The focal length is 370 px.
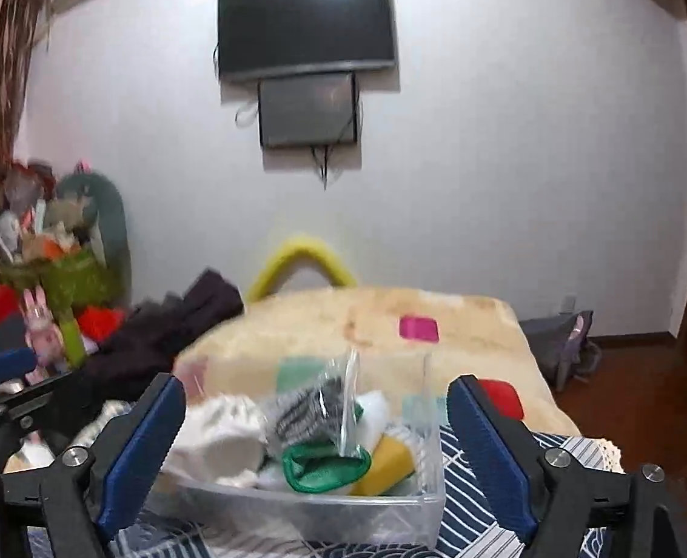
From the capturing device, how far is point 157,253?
165.9 cm

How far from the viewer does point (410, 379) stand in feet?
1.12

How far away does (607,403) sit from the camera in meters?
1.26

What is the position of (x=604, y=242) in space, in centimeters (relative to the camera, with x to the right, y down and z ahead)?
(126.3, -17.8, 147.8)

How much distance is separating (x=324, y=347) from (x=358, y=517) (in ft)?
1.55

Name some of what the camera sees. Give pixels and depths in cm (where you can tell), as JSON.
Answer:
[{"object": "clear plastic bin", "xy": [324, 511]}, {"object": "white drawstring pouch", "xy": [221, 432], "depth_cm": 24.2}, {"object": "yellow sponge", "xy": [384, 463], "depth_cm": 26.5}, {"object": "green-edged cloth", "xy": [324, 469], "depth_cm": 22.0}, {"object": "TV", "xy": [306, 26], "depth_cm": 123.0}]

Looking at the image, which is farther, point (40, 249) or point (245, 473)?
point (40, 249)

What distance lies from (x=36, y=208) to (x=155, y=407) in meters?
1.93

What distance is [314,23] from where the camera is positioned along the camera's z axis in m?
1.23

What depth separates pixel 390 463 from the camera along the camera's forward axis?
0.27 m

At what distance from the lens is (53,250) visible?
122.3 cm

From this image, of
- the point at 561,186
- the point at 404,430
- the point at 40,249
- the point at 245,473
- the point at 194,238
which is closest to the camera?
the point at 245,473

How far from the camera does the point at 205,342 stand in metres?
0.71

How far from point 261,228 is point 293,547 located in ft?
4.79

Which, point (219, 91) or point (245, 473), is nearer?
point (245, 473)

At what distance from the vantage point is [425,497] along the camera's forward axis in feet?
0.63

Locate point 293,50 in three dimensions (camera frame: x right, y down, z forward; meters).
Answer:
(-0.181, -0.900, 1.266)

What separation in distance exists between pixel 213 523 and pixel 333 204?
1.39 meters
